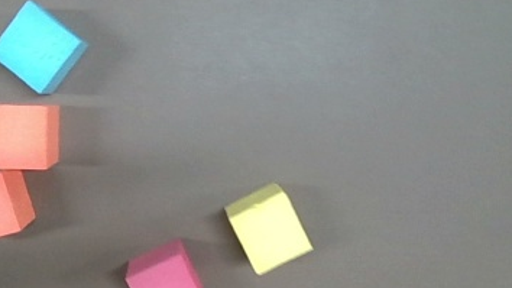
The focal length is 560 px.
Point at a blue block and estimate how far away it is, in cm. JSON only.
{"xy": [38, 48], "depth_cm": 50.7}
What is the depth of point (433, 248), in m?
0.60
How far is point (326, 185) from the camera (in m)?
0.59
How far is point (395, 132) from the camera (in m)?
0.58
